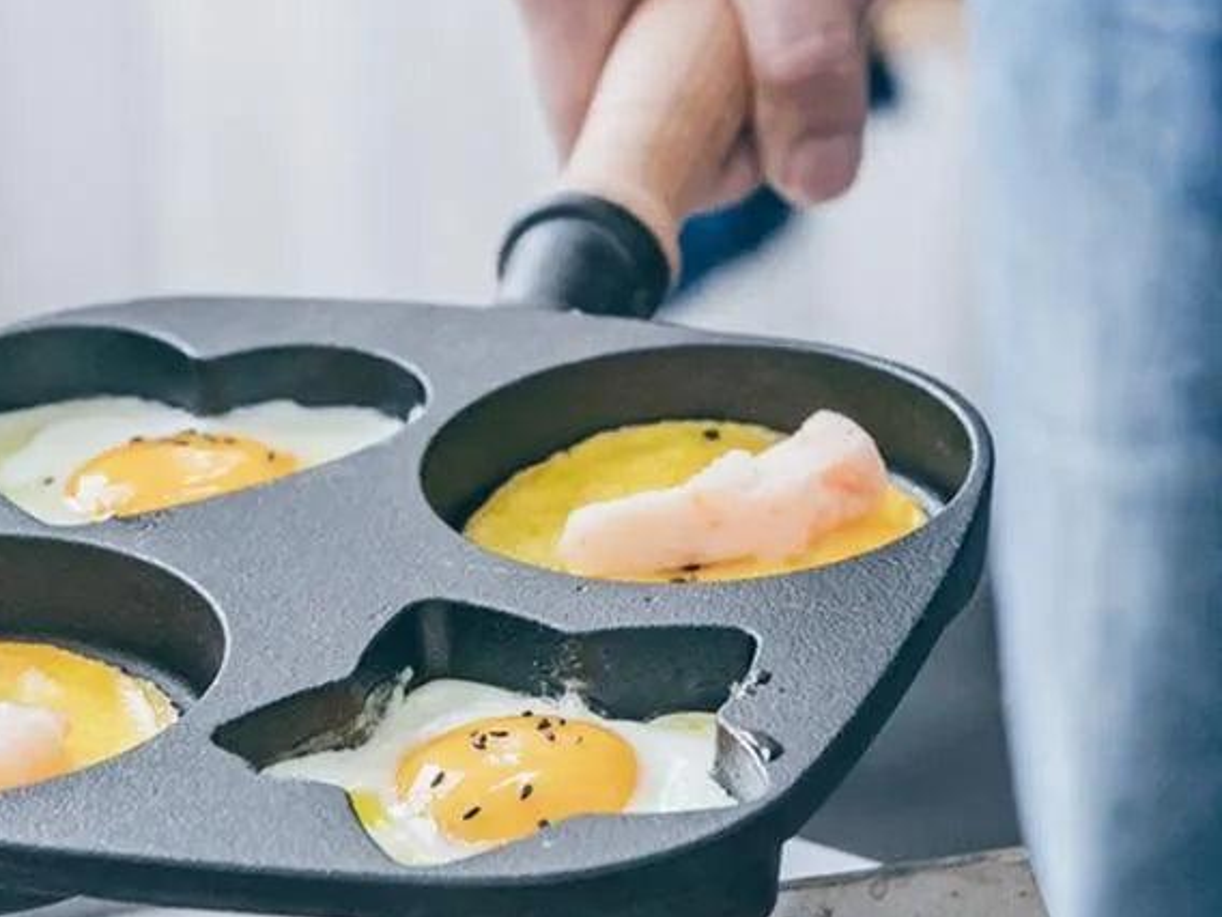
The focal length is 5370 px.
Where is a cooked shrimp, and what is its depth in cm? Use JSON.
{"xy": [736, 504], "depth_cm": 91.0}
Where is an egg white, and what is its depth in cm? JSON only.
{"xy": [465, 702], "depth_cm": 88.5}
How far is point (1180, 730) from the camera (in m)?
1.205
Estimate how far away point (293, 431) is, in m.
0.989
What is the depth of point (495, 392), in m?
0.948
